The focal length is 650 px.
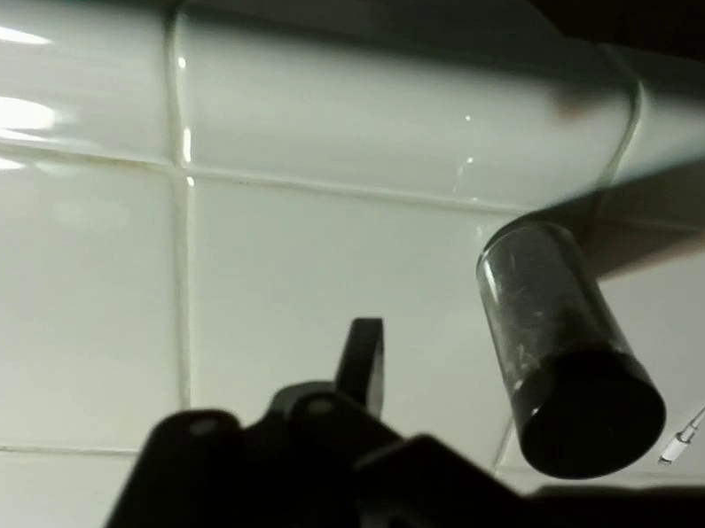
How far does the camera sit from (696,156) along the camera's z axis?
0.234m

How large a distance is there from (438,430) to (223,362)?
11.0 cm

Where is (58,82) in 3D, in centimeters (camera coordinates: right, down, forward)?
(-9.1, -5.7, 22.0)

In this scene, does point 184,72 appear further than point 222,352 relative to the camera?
No

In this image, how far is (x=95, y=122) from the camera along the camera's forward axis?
22.8cm

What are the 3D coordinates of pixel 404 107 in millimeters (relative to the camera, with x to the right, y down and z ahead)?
(18, -53, 223)

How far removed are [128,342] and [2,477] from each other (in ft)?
0.362

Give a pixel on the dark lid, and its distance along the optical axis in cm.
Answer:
(594, 420), 18.4 cm

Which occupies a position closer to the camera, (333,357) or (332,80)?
(332,80)

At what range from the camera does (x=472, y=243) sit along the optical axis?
0.842 ft

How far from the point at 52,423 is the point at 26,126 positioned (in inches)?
5.73

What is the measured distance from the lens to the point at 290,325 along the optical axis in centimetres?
28.1

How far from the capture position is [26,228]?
0.253m

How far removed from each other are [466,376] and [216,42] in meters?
0.176

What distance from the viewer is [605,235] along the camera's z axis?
254 millimetres

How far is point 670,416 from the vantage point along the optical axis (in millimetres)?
315

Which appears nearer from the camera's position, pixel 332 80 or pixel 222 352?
pixel 332 80

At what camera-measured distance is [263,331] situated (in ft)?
0.926
